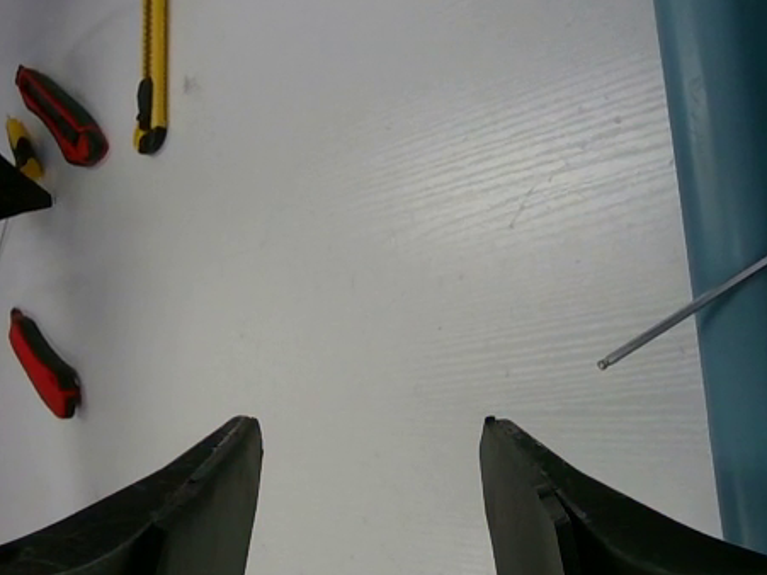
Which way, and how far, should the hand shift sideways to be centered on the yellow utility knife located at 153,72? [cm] Left: 15.4 cm
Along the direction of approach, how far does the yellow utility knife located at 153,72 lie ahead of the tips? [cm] Approximately 36.8 cm
